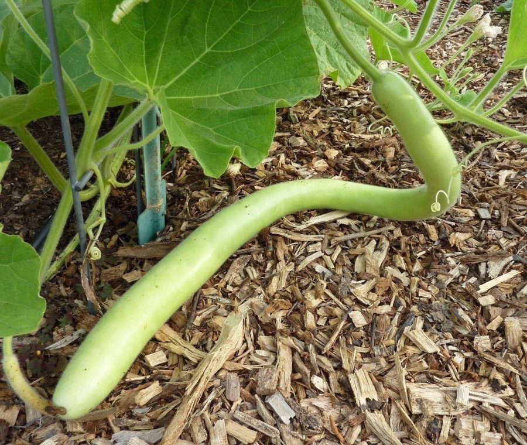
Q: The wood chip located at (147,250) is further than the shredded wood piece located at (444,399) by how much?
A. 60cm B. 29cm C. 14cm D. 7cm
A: C
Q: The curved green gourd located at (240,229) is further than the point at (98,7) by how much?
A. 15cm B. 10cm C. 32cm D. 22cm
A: D
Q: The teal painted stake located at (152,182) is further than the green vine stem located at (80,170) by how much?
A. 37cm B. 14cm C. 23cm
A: B
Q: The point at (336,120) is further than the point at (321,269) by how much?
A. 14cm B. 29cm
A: B
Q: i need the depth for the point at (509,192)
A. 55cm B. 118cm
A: B
